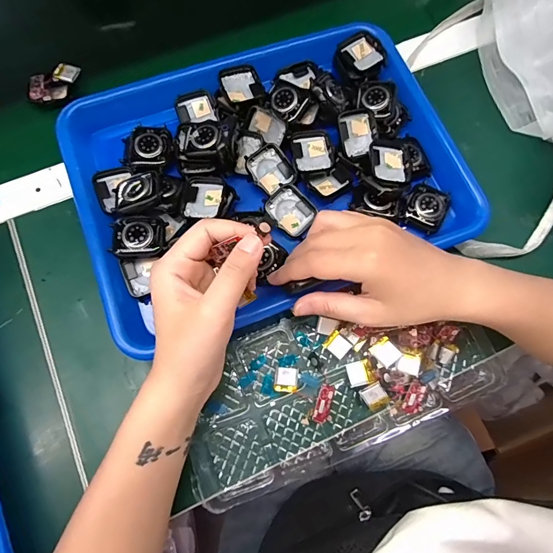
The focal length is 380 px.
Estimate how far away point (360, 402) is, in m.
0.30
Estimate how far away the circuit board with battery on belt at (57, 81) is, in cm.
38.6
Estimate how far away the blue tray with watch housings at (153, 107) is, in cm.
34.1
